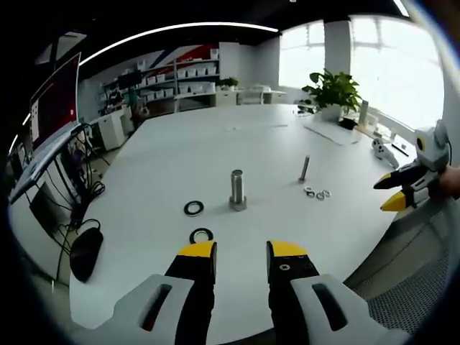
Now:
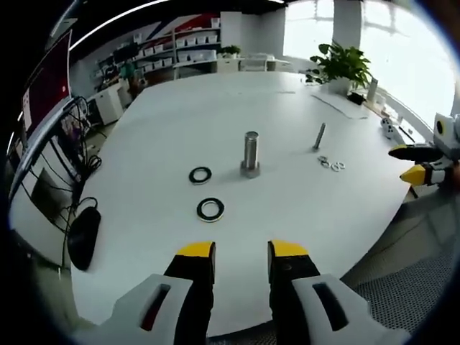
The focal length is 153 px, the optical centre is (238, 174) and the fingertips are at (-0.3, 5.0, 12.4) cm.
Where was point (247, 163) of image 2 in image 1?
[235, 198]
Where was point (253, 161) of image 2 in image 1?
[240, 196]
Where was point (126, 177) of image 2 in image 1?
[127, 205]
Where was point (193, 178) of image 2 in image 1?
[187, 211]
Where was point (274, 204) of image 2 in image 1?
[259, 233]
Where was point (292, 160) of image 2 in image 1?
[278, 193]
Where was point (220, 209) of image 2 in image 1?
[209, 238]
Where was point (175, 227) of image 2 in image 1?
[169, 252]
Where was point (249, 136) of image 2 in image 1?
[234, 174]
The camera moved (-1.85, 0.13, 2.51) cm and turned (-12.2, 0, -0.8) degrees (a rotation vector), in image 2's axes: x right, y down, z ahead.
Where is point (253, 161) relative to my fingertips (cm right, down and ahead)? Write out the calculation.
Match in image 1: (240, 196)
Lens distortion: small
Corrected for the turn = (240, 196) rotated by (12.2, 0, 0.8) degrees = (240, 163)
Parallax in x = 240 - 253 = -13 px
Pixels from centre = 240 - 238 = 2 px
Depth = (focal length * move right - pixels from centre * move ahead) / parallax = (153 * (-1.85) - 2 * 2.51) / (-13) = (-283.05 - 5.02) / (-13) = -288.07 / (-13) = 22.2 cm
Right of the camera = (x - centre x) * depth / focal length = (253 - 238) * 22.2 / 153 = 2.2 cm
Down from the camera = (y - centre y) * depth / focal length = (161 - 174) * 22.2 / 153 = -1.9 cm
From the fingertips = (right, down, depth) - fingertips = (2.2, -1.9, 22.2) - (-0.3, 5.0, 12.4) = (2.5, -6.9, 9.8) cm
If I closed now, would that point be between the fingertips? no
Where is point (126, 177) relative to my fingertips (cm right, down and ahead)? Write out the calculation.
Match in image 1: (127, 205)
Lens distortion: too large to triangulate
Depth ≈ 23.2 cm
Right of the camera ≈ -21.4 cm
Down from the camera ≈ 0.5 cm
From the fingertips = (right, down, depth) - fingertips = (-21.4, 0.5, 23.2) - (-0.3, 5.0, 12.4) = (-21.1, -4.5, 10.8) cm
If I closed now, would that point be between the fingertips? no
